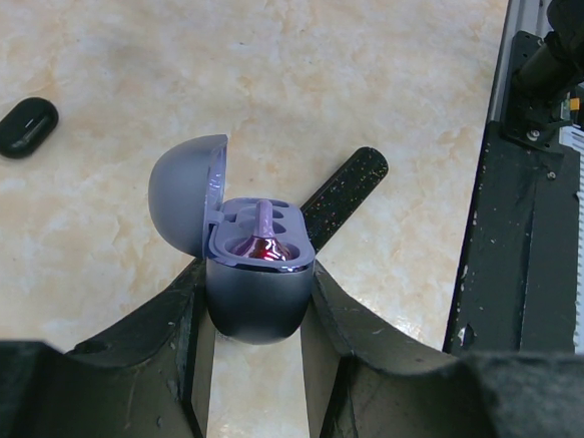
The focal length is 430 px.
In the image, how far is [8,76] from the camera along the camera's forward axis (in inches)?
16.07

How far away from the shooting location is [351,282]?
1.335 feet

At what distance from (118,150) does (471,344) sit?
375mm

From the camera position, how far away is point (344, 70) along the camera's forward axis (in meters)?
0.520

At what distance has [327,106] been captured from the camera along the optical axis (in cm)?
48.9

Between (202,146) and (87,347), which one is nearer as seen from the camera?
(87,347)

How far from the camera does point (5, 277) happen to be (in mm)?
333

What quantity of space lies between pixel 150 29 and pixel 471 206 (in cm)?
40.6

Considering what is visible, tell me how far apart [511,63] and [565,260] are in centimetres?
26.9

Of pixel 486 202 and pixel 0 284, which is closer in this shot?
pixel 0 284

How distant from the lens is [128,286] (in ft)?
1.164

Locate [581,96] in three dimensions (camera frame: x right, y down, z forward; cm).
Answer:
(37.9, -16.1, 59.5)

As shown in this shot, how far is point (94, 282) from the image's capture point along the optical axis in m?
0.349

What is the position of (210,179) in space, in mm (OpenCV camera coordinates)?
(-20, -9, 104)

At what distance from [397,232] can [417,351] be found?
0.377 m

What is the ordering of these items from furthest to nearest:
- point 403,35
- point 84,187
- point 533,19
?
1. point 533,19
2. point 403,35
3. point 84,187

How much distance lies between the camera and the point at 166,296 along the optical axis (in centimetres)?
10.2

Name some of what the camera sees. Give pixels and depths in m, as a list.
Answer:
- purple charging case [257, 293]: 0.099 m
